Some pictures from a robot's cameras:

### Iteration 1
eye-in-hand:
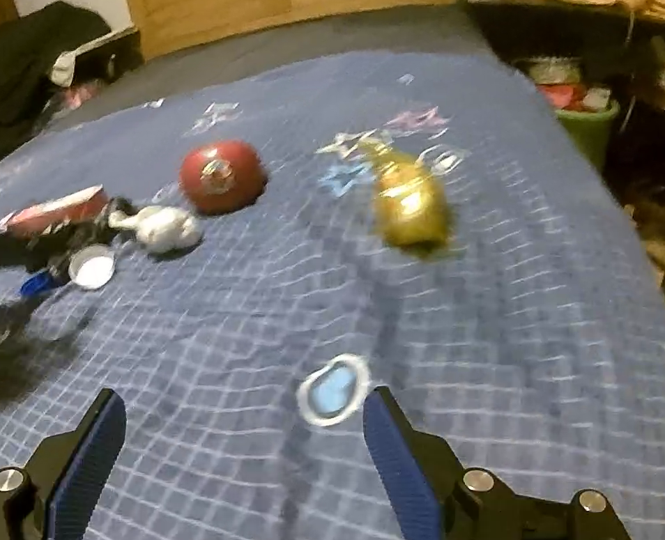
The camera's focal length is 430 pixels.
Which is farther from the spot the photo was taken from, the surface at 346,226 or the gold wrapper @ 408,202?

the surface at 346,226

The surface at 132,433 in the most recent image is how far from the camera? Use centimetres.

21 cm


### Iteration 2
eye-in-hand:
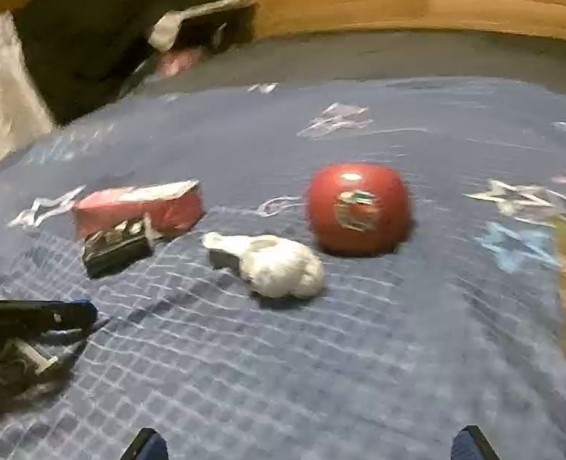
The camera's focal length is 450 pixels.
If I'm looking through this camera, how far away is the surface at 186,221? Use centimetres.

44 cm

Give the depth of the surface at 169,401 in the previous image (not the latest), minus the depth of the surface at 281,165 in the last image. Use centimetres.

-35 cm

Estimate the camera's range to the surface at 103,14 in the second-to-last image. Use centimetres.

196 cm

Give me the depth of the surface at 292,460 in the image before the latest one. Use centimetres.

18 cm

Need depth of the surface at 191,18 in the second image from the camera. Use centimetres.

190 cm

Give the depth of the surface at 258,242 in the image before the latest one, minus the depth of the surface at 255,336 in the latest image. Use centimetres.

7 cm

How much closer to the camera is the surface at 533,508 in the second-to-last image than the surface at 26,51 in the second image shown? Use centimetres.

159 cm

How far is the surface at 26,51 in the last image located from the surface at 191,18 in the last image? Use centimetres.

76 cm

